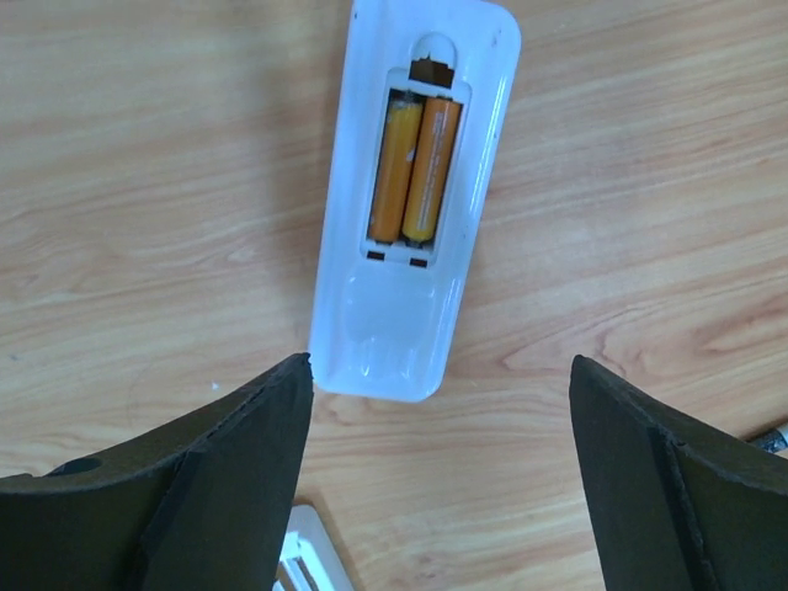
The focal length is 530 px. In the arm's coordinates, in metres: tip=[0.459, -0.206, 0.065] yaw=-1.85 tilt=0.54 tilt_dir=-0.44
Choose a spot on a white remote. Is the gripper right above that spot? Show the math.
White remote: at (406, 308)
Where the gripper would land: (432, 320)
Gap right in the picture ≈ -0.009 m
Gap up in the picture ≈ 0.005 m
Picture right, in the arm's axes = (cos(yaw), sin(yaw)) = (cos(-1.85), sin(-1.85)) = (-0.276, -0.961)
Picture up, in the arm's axes = (-sin(yaw), cos(yaw)) = (0.961, -0.276)
Move = gap right * picture right + gap up * picture up = -0.009 * (-0.276, -0.961) + 0.005 * (0.961, -0.276) = (0.007, 0.007) m
Goal = tip + move = (0.459, -0.206) + (0.007, 0.007) = (0.466, -0.199) m
Length of the move = sqrt(0.007^2 + 0.007^2) = 0.010 m
Lined up (within 0.02 m)? 0.010 < 0.02, so yes
